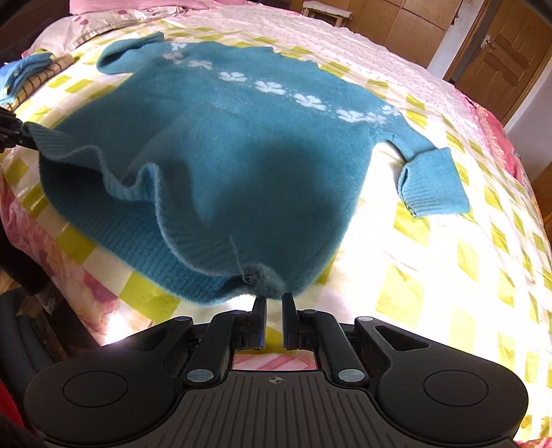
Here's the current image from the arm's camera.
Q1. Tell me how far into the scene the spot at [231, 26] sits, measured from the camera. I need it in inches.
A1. About 25.4 in.

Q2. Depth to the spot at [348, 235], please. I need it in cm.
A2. About 26.6 cm.

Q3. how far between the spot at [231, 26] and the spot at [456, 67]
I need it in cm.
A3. About 250.2 cm.

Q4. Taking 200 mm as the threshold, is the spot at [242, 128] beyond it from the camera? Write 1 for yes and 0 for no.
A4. 1

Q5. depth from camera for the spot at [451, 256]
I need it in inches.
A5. About 11.2 in.

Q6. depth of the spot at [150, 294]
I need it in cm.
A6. About 20.6 cm.

